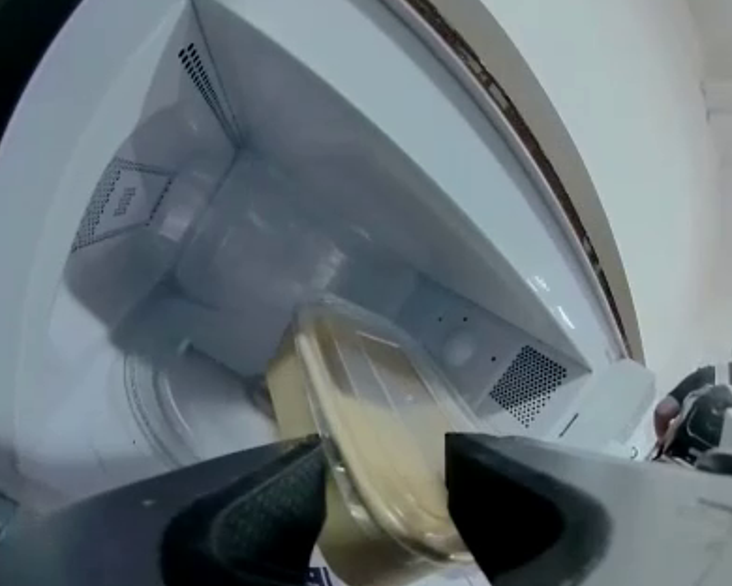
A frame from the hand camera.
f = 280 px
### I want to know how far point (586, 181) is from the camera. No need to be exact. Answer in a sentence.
The distance between the lens and point (586, 181) is 57 cm.

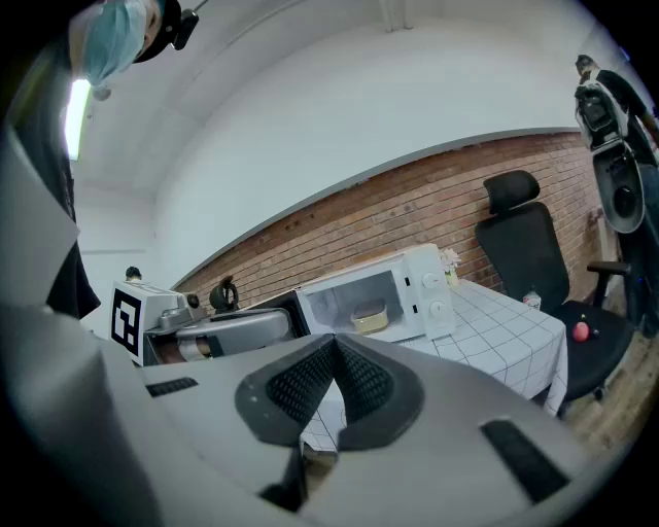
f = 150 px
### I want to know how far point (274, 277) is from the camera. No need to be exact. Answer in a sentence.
The distance between the lens and point (274, 277) is 109 cm.

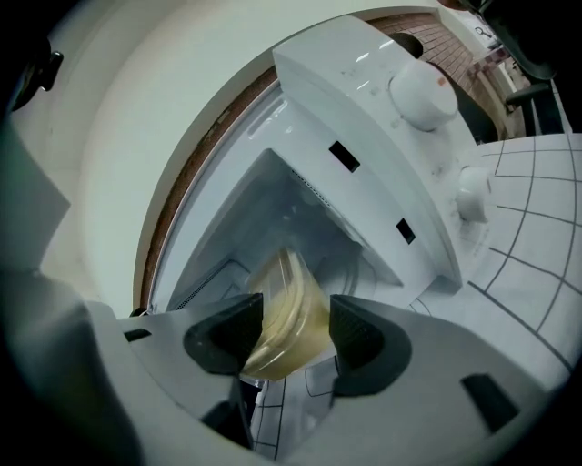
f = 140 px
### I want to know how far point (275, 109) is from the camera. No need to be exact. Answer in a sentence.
The distance between the lens and point (275, 109) is 8 cm.

